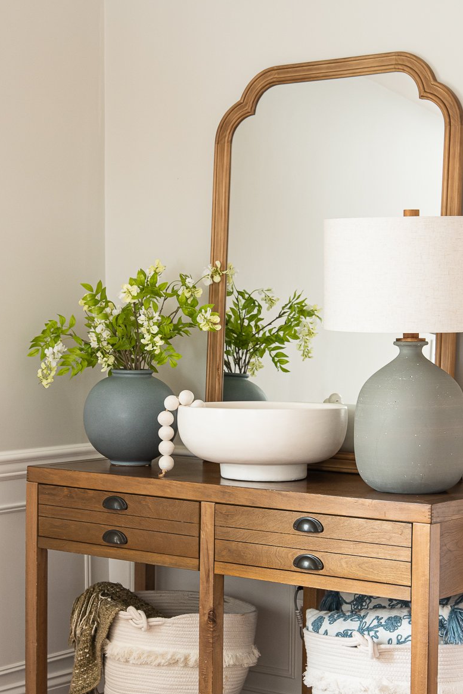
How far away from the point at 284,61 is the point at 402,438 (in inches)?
52.6

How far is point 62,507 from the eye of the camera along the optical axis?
3249 mm

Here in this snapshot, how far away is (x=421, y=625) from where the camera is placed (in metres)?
2.53

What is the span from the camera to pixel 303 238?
3317mm

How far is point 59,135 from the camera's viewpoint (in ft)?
12.1

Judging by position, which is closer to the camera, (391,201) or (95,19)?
(391,201)

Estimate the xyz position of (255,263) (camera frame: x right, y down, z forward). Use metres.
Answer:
(0.07, -0.26, 3.42)

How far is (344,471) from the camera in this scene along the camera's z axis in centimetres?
320

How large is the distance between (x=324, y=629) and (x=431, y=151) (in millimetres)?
1337

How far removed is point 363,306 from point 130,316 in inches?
37.2

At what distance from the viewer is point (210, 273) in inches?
137

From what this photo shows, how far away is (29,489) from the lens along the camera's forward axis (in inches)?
131

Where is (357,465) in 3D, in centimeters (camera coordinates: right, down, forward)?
(32, 30, 280)

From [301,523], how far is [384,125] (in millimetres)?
1174

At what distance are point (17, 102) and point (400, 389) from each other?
5.33ft

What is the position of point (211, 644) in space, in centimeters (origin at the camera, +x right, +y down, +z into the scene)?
(-5, 79, 293)

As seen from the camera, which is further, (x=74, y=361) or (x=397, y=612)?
(x=74, y=361)

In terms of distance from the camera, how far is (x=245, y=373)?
342 centimetres

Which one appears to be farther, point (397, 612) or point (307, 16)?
point (307, 16)

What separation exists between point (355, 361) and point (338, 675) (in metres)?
0.89

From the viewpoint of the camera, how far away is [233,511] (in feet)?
9.47
